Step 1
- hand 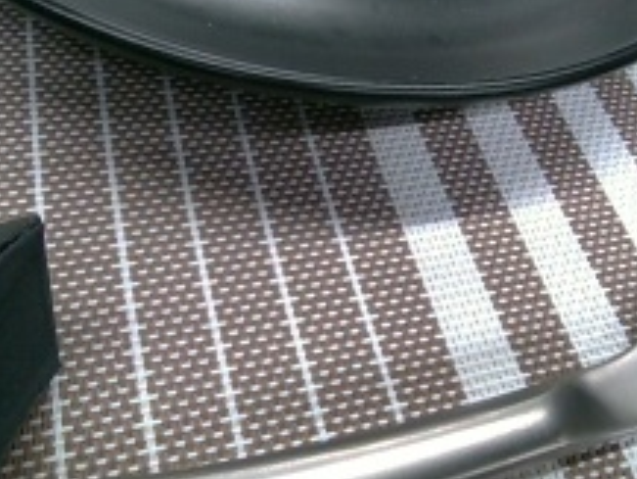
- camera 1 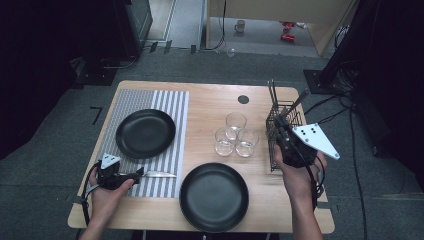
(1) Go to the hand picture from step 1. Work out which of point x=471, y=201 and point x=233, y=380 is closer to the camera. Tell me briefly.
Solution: The closer one is point x=233, y=380.
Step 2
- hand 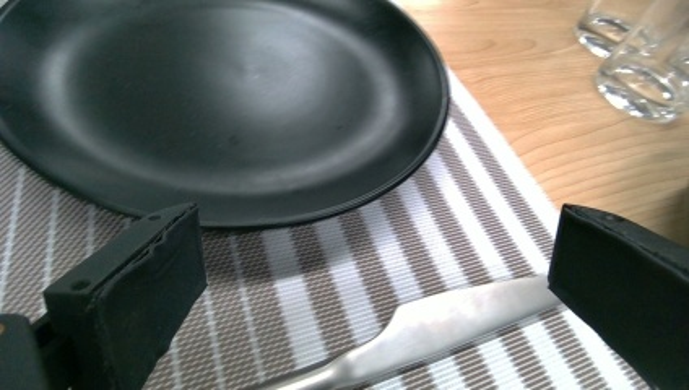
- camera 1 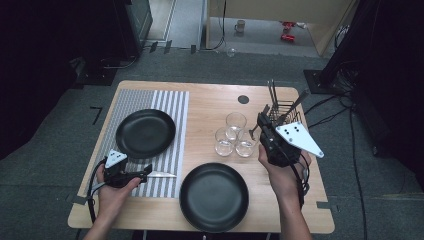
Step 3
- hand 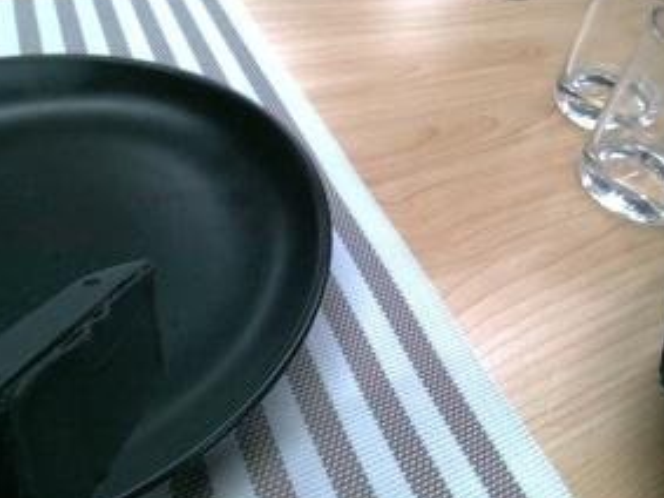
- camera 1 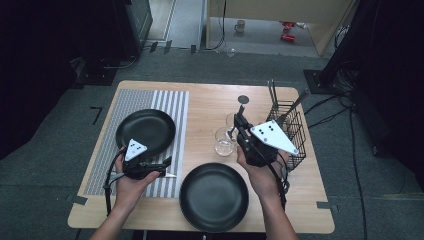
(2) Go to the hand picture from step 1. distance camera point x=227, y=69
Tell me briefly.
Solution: It's roughly 9.7 centimetres from the lens.
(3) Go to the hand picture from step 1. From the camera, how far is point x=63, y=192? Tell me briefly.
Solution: It's roughly 11.2 centimetres from the lens.
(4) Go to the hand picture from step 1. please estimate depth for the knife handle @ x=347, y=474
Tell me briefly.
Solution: Roughly 9.4 centimetres from the viewpoint.
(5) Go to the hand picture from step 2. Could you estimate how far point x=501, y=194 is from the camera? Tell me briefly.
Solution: Close to 18.6 centimetres.
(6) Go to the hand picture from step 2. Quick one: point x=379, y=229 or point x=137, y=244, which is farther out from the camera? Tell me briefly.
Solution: Point x=379, y=229 is the farther one.
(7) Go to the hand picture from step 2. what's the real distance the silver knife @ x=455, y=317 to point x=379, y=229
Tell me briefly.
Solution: The distance is about 4.8 centimetres.
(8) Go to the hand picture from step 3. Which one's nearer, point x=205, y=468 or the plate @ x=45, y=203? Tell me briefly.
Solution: Point x=205, y=468 is nearer.
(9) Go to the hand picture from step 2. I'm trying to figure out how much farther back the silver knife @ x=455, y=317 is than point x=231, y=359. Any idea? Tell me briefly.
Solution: Depth difference is 2.1 centimetres.
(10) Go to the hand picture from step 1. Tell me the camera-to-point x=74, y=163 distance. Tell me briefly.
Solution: Estimated at 11.5 centimetres.
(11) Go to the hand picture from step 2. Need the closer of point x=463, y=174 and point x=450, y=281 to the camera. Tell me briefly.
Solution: Point x=450, y=281, it seems.
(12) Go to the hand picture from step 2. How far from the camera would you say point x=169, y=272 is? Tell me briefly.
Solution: 7.0 centimetres.
